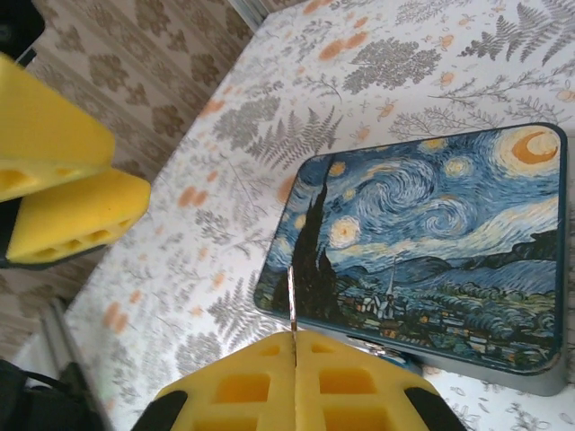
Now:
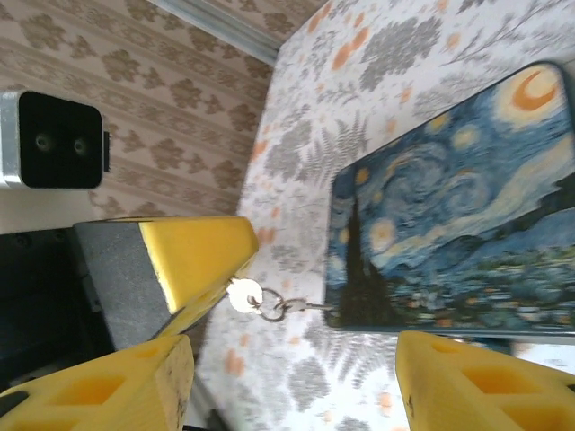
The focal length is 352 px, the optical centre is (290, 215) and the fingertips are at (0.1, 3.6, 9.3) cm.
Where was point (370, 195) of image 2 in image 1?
[341, 190]
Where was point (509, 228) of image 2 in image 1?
[480, 262]
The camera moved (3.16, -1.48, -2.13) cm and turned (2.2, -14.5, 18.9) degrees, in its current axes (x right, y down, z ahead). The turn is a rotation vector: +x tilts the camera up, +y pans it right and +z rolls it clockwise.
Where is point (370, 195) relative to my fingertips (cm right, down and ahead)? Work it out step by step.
Match in image 1: (341, 190)
Lens distortion: small
Corrected for the turn = (341, 190) rotated by (-2.2, 14.5, -18.9) degrees = (426, 171)
Disparity in x = 426 - 370 = 56 px
Pixels from centre = 426 - 290 = 136 px
Depth = (focal length * move right - pixels from centre * move ahead) / disparity = (352 * 3.16 - 136 * (-2.13)) / 56 = (1112.32 - (-289.68)) / 56 = 1402 / 56 = 25.0 cm
Right of the camera = (x - centre x) * depth / focal length = (370 - 290) * 25.0 / 352 = 5.7 cm
Down from the camera = (y - centre y) * depth / focal length = (195 - 215) * 25.0 / 352 = -1.4 cm
From the fingertips = (right, down, depth) - fingertips = (5.7, -1.4, 25.0) - (0.1, 3.6, 9.3) = (5.6, -5.0, 15.7) cm
Between the fingers? no
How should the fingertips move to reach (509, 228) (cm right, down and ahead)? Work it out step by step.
Match in image 1: (480, 262)
Lens distortion: small
Corrected for the turn = (480, 262) rotated by (-2.2, 14.5, -18.9) degrees = (625, 192)
Disparity in x = 625 - 509 = 116 px
Pixels from centre = 625 - 290 = 335 px
Depth = (focal length * move right - pixels from centre * move ahead) / disparity = (352 * 3.16 - 335 * (-2.13)) / 116 = (1112.32 - (-713.55)) / 116 = 1825.87 / 116 = 15.7 cm
Right of the camera = (x - centre x) * depth / focal length = (509 - 290) * 15.7 / 352 = 9.8 cm
Down from the camera = (y - centre y) * depth / focal length = (228 - 215) * 15.7 / 352 = 0.6 cm
From the fingertips = (right, down, depth) - fingertips = (9.8, 0.6, 15.7) - (0.1, 3.6, 9.3) = (9.7, -3.0, 6.4) cm
Between the fingers? no
